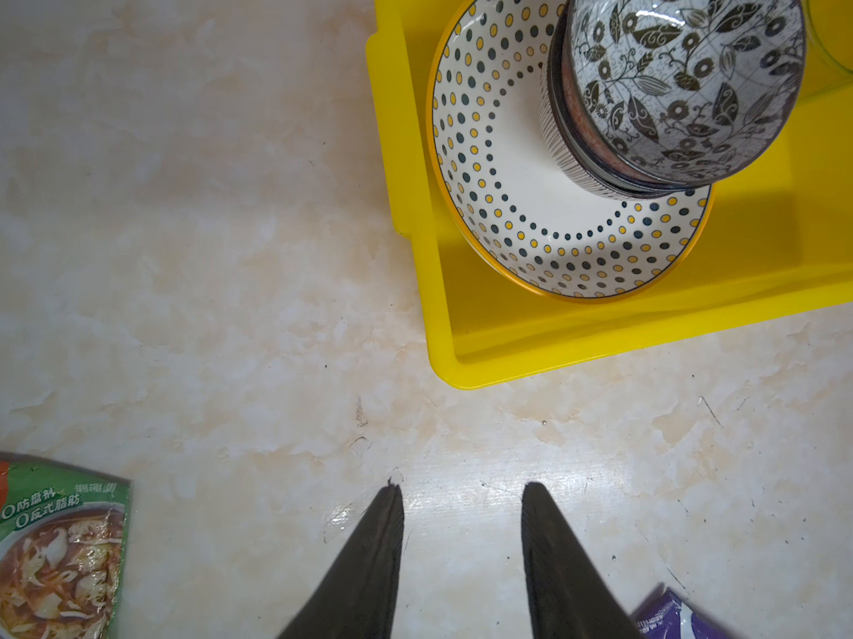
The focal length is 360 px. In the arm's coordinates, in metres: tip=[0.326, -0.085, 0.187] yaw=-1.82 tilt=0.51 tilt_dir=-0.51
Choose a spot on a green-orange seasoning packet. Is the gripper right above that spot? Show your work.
Green-orange seasoning packet: at (35, 520)
Spot straight below the gripper: (419, 385)
Offset right in the picture ≈ -0.237 m
Offset up in the picture ≈ -0.070 m
Picture right, in the arm's axes = (cos(yaw), sin(yaw)) = (cos(-1.82), sin(-1.82)) = (-0.247, -0.969)
Picture up, in the arm's axes = (-sin(yaw), cos(yaw)) = (0.969, -0.247)
Move = offset right * picture right + offset up * picture up = -0.237 * (-0.247, -0.969) + (-0.070) * (0.969, -0.247) = (-0.009, 0.247) m
New position = tip + move = (0.326, -0.085) + (-0.009, 0.247) = (0.317, 0.162) m
Length of the move = sqrt((-0.009)^2 + 0.247^2) = 0.247 m
Lined up (within 0.02 m)? 0.247 >= 0.02, so no
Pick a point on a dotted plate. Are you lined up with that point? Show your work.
Dotted plate: at (579, 245)
Spot straight below the gripper: (419, 385)
Offset right in the picture ≈ 0.110 m
Offset up in the picture ≈ 0.095 m
Picture right, in the arm's axes = (cos(yaw), sin(yaw)) = (cos(-1.82), sin(-1.82)) = (-0.247, -0.969)
Picture up, in the arm's axes = (-sin(yaw), cos(yaw)) = (0.969, -0.247)
Move = offset right * picture right + offset up * picture up = 0.110 * (-0.247, -0.969) + 0.095 * (0.969, -0.247) = (0.065, -0.130) m
New position = tip + move = (0.326, -0.085) + (0.065, -0.130) = (0.391, -0.215) m
Length of the move = sqrt(0.065^2 + (-0.130)^2) = 0.145 m
Lined up (within 0.02 m)? 0.145 >= 0.02, so no
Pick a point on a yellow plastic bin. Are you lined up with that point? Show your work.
Yellow plastic bin: at (838, 222)
Spot straight below the gripper: (419, 385)
Offset right in the picture ≈ 0.342 m
Offset up in the picture ≈ 0.120 m
Picture right, in the arm's axes = (cos(yaw), sin(yaw)) = (cos(-1.82), sin(-1.82)) = (-0.247, -0.969)
Picture up, in the arm's axes = (-sin(yaw), cos(yaw)) = (0.969, -0.247)
Move = offset right * picture right + offset up * picture up = 0.342 * (-0.247, -0.969) + 0.120 * (0.969, -0.247) = (0.032, -0.361) m
New position = tip + move = (0.326, -0.085) + (0.032, -0.361) = (0.358, -0.446) m
Length of the move = sqrt(0.032^2 + (-0.361)^2) = 0.362 m
Lined up (within 0.02 m)? 0.362 >= 0.02, so no
